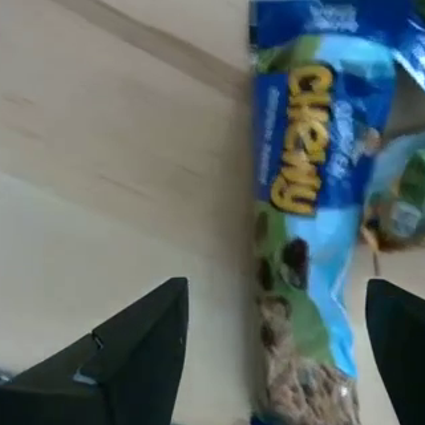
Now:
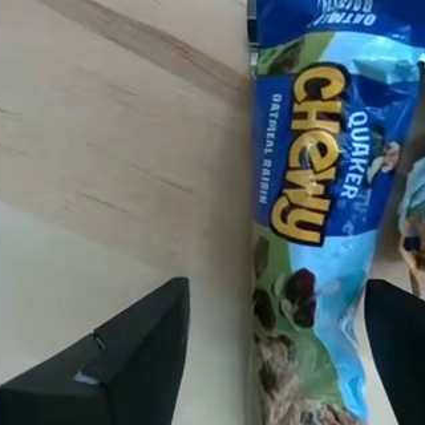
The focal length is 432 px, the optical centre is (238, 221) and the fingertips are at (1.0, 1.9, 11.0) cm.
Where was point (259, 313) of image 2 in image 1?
[259, 278]
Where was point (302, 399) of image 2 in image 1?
[298, 357]
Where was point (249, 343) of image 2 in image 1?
[250, 304]
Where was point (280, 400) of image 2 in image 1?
[279, 356]
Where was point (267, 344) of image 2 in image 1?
[267, 305]
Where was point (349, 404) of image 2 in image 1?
[340, 363]
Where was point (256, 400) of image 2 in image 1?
[258, 355]
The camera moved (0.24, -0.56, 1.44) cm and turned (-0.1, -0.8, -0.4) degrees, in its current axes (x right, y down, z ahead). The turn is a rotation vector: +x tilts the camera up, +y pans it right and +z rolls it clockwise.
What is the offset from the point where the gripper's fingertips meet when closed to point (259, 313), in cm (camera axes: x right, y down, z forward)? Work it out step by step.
Same point in image 1: (259, 278)
Lens distortion: small
Corrected for the turn = (259, 278) rotated by (0.1, 0.8, 0.4) degrees = (265, 277)
Parallax in y = 277 - 313 = -36 px
Pixels from centre = 277 - 221 = 56 px
Depth = (focal length * move down - pixels from centre * move ahead) / parallax = (432 * (-0.56) - 56 * 1.44) / (-36) = (-241.92 - 80.64) / (-36) = -322.56 / (-36) = 9.0 cm
Right of the camera = (x - centre x) * depth / focal length = (259 - 238) * 9.0 / 432 = 0.4 cm
Down from the camera = (y - centre y) * depth / focal length = (313 - 221) * 9.0 / 432 = 1.9 cm
Offset = (right, down, depth) - fingertips = (0.4, 1.9, 9.0) - (1.0, 1.9, 11.0) = (-0.6, 0.0, -2.0) cm
Between the fingers? yes
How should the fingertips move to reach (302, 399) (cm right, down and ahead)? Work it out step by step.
Same point in image 1: (298, 357)
Lens distortion: small
Corrected for the turn = (298, 357) rotated by (0.1, 0.8, 0.4) degrees = (303, 357)
Parallax in y = 357 - 399 = -42 px
Pixels from centre = 357 - 221 = 136 px
Depth = (focal length * move down - pixels from centre * move ahead) / parallax = (432 * (-0.56) - 136 * 1.44) / (-42) = (-241.92 - 195.84) / (-42) = -437.76 / (-42) = 10.4 cm
Right of the camera = (x - centre x) * depth / focal length = (302 - 238) * 10.4 / 432 = 1.5 cm
Down from the camera = (y - centre y) * depth / focal length = (399 - 221) * 10.4 / 432 = 4.3 cm
Offset = (right, down, depth) - fingertips = (1.5, 4.3, 10.4) - (1.0, 1.9, 11.0) = (0.5, 2.4, -0.6) cm
Between the fingers? no
